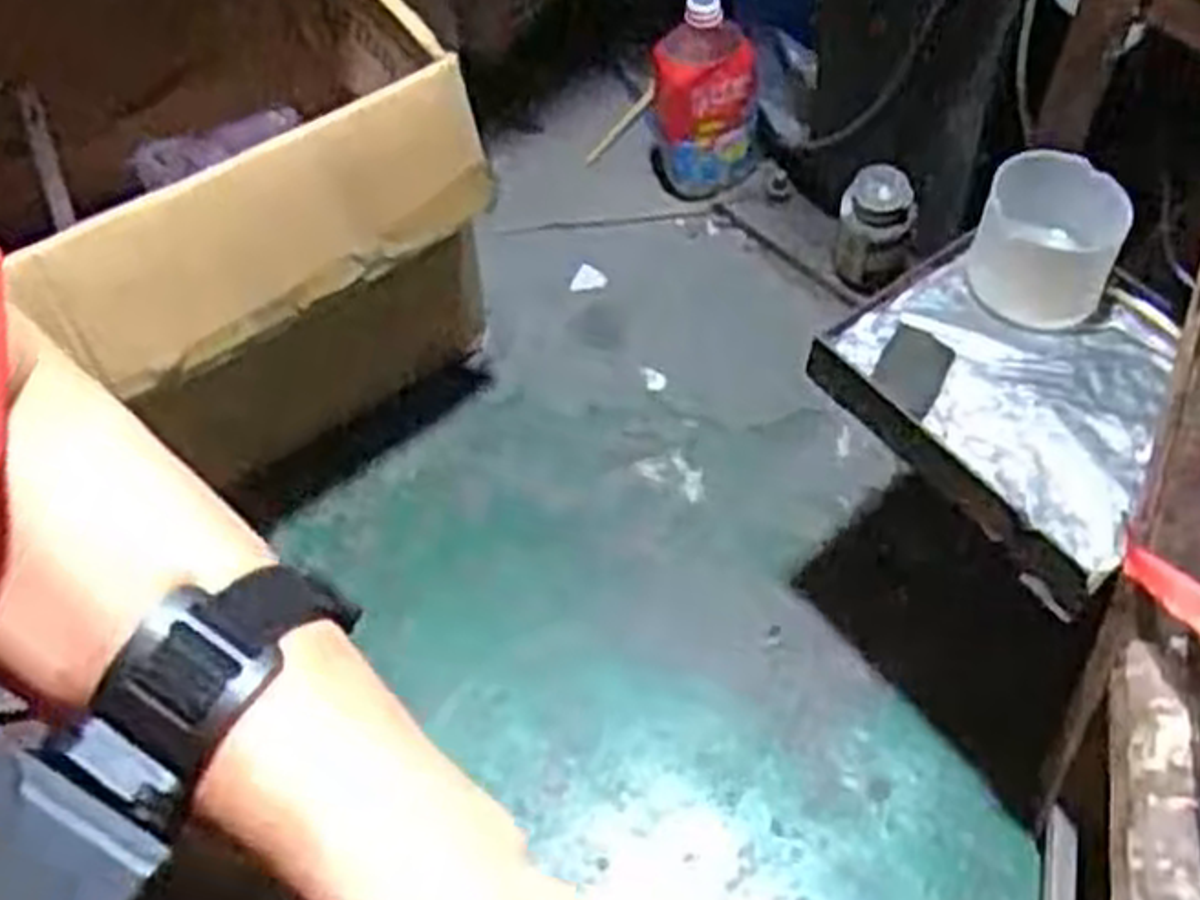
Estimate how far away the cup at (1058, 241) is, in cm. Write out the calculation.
Edges: (1080, 155), (1017, 326)
True span ≈ 12.0 cm
Span in the image = √((1080 − 1017)² + (326 − 155)²) = 182 px
Focal length ≈ 1310 px
Distance = focal length × true span / span in the image = 1310 × 12.0 / 182 = 86.4 cm
